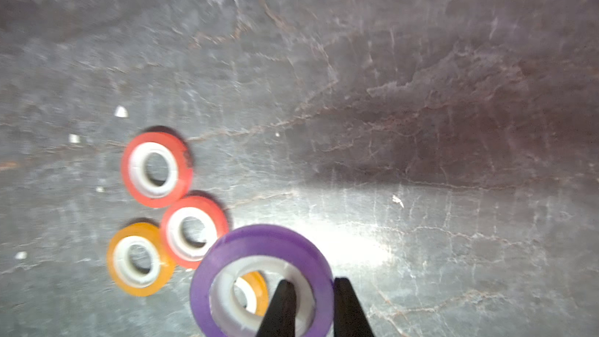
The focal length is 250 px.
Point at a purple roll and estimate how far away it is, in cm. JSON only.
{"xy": [269, 248], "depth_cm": 8.9}
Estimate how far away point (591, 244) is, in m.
0.16
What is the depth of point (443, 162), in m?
0.17
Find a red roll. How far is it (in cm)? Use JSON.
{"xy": [157, 196], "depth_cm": 18.9}
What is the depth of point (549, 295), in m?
0.17
